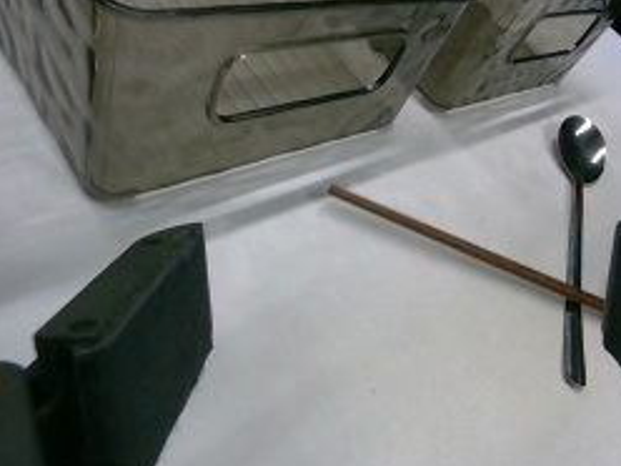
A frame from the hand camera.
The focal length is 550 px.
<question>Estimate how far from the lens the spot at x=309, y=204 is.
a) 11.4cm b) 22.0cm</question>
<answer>b</answer>
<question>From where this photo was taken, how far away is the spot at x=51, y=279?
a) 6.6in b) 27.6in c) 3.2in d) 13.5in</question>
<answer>a</answer>
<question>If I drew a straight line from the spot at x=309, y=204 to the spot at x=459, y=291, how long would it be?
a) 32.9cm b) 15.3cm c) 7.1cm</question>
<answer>c</answer>
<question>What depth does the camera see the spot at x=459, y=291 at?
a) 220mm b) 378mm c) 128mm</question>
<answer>a</answer>
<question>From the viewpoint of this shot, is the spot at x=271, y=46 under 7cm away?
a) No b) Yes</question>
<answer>a</answer>
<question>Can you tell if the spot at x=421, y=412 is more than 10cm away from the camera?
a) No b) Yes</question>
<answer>b</answer>
